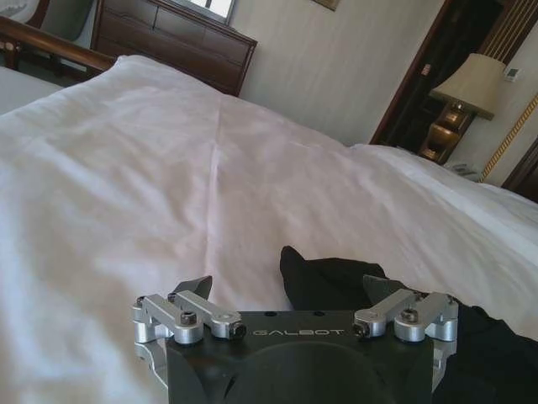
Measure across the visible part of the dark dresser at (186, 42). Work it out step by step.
True size ≈ 111.6 cm
Opposite edges: (97, 13), (248, 63)
Apparent size = sqrt((248 - 97)^2 + (63 - 13)^2) = 159 px
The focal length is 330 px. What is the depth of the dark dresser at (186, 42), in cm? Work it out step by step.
Depth = focal length * true size / apparent size = 330 * 111.6 / 159 = 231.6 cm
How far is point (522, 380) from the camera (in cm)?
34.8
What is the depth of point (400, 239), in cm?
57.5
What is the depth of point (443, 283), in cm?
49.6
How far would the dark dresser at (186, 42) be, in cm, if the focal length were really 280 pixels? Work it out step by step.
Depth = focal length * true size / apparent size = 280 * 111.6 / 159 = 196.5 cm
